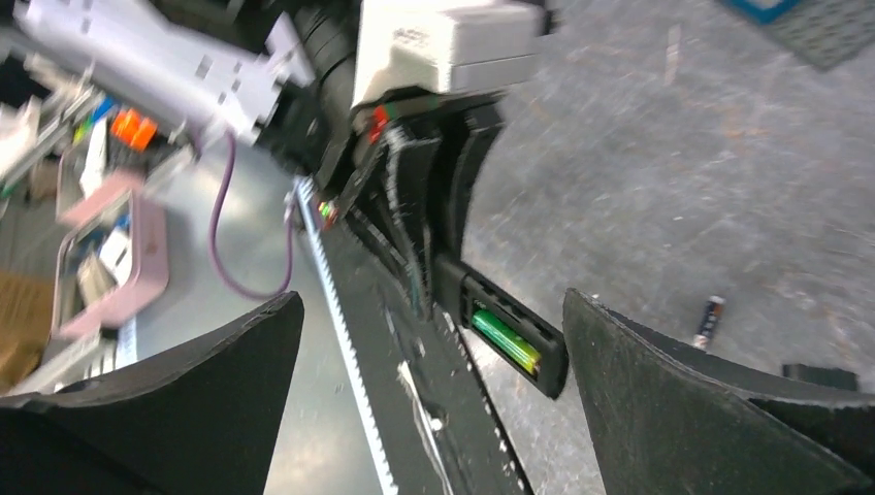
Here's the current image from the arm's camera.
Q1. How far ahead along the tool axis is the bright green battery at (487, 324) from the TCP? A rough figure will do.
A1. Around 3 cm.

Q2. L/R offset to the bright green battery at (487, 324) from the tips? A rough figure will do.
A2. Right by 3 cm.

